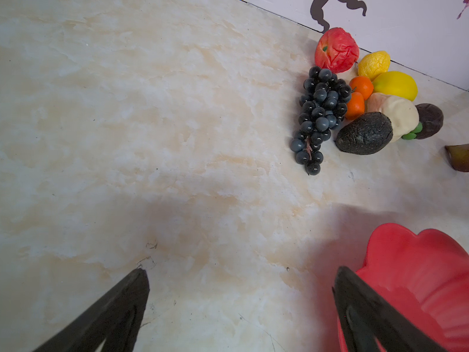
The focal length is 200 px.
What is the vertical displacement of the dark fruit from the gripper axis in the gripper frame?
Up: 4mm
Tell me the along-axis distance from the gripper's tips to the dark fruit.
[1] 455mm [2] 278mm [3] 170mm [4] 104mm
2
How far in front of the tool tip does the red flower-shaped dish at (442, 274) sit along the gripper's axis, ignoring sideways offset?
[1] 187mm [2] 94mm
2
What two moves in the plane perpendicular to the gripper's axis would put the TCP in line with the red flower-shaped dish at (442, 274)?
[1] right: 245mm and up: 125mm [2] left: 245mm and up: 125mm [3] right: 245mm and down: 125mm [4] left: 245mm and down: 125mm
3
